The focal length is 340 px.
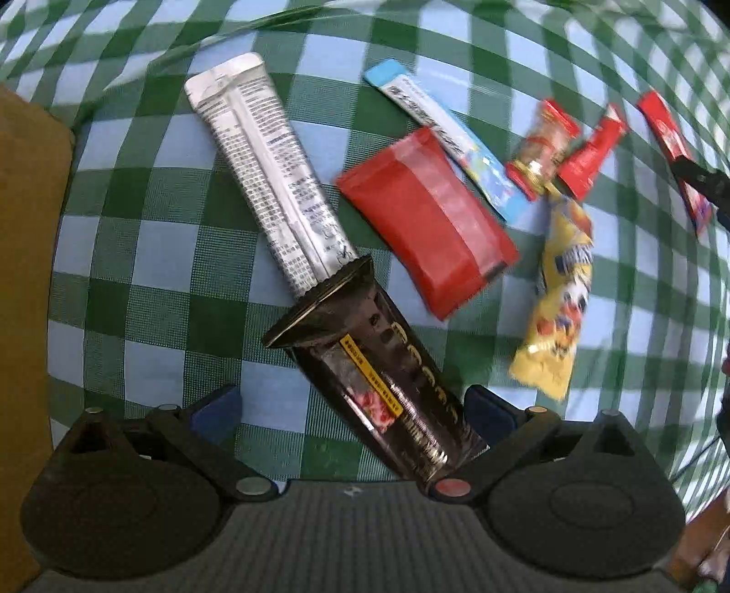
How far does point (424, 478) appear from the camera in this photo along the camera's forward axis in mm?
143

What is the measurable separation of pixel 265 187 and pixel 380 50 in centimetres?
10.8

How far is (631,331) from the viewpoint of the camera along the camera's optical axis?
0.182 metres

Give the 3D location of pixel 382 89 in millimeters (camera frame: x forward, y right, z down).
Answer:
(153, 14, -113)

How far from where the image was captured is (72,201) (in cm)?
13.6

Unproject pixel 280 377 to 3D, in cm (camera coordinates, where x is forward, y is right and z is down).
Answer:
(15.2, -3.4, 3.4)

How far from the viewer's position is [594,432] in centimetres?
7.2

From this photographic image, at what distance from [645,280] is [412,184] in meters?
0.199

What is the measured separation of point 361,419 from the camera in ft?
0.449

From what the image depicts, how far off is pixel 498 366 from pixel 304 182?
0.438 ft

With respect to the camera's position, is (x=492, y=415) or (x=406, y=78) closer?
(x=492, y=415)

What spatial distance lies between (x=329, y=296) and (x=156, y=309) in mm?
86

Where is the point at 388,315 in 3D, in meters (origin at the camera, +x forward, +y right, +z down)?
(0.140, 0.014, 0.005)

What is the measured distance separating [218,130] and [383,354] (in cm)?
13.1

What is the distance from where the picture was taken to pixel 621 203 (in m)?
0.181

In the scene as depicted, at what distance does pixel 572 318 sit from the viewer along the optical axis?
140 millimetres

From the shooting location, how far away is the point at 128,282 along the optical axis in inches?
5.56

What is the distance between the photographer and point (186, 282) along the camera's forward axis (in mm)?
145

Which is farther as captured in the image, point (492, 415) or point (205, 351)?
point (205, 351)

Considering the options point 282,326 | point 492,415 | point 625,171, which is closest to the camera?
point 492,415

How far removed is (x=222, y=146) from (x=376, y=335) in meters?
0.113

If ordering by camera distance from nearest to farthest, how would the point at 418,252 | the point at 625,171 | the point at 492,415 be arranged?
the point at 492,415
the point at 418,252
the point at 625,171

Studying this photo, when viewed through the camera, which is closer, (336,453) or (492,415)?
(492,415)
